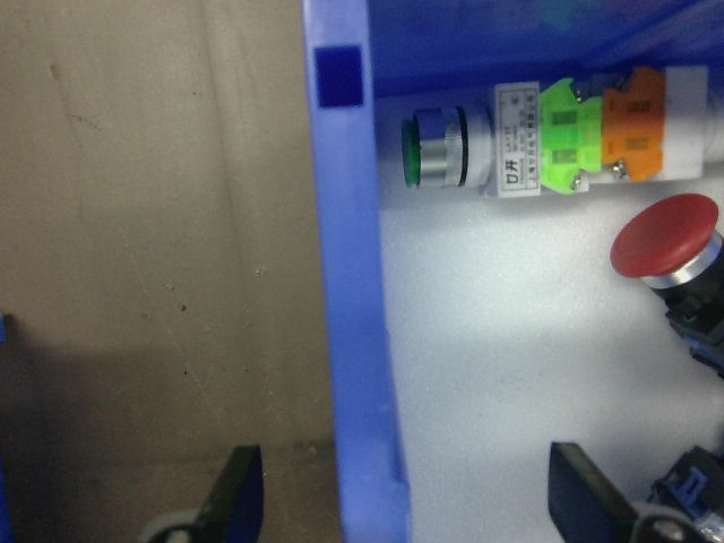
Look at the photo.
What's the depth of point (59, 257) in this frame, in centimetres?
23.0
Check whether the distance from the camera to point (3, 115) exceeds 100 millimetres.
Yes.
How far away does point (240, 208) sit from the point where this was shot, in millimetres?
227
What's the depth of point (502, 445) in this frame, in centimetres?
22.8
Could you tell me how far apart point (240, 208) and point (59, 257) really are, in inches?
3.3
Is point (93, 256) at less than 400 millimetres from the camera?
Yes.
